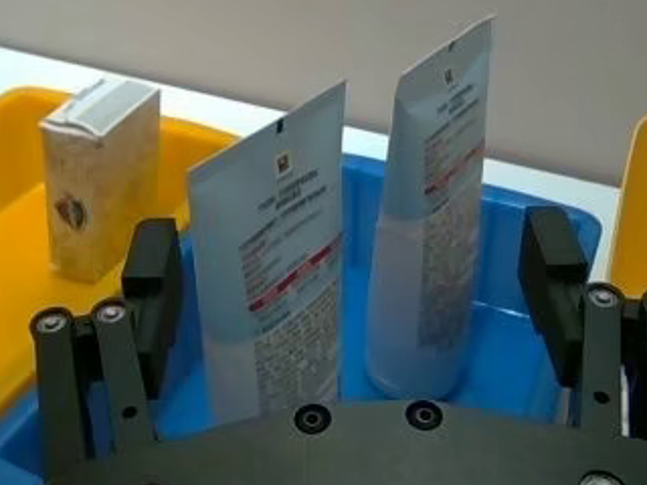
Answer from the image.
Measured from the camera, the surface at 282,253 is twenty-five centimetres away.
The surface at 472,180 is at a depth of thirty-two centimetres.
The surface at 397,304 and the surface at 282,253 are ten centimetres apart.
